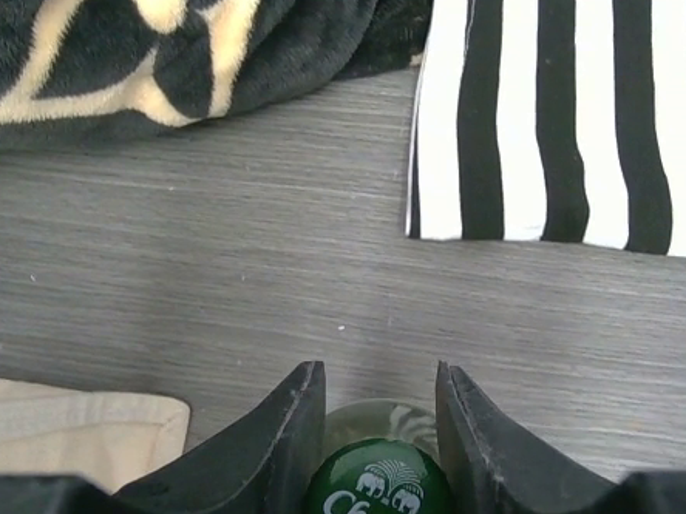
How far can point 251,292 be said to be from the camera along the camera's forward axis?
29.1cm

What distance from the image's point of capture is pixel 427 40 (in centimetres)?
30.1

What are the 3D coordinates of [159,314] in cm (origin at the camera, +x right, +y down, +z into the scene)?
(-8.6, 2.8, 29.4)

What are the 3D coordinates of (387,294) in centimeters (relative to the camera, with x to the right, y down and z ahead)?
(2.1, 1.8, 28.3)

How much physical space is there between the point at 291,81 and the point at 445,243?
0.336ft

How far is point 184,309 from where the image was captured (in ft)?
0.96

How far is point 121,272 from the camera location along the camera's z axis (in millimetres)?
302

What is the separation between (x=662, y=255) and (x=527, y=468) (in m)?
0.24

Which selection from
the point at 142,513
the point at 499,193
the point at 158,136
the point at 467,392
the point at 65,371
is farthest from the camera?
the point at 158,136

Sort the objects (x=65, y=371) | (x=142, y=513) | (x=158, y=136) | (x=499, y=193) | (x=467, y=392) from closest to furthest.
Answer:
(x=142, y=513) → (x=467, y=392) → (x=499, y=193) → (x=65, y=371) → (x=158, y=136)

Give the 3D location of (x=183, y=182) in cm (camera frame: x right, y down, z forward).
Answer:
(-7.8, -3.6, 31.0)

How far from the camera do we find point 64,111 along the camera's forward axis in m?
0.24

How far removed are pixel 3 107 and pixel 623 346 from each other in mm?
266

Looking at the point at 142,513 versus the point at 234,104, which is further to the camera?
the point at 234,104

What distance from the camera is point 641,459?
25.0 cm

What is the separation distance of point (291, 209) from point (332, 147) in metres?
0.04

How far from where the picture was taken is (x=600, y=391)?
10.23 inches

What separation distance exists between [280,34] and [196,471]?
8.99 inches

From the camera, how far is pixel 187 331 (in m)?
0.29

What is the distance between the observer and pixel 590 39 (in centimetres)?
29.6

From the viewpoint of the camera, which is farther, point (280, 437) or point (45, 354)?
point (45, 354)

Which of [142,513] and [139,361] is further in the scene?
[139,361]

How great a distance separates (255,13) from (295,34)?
0.97 inches
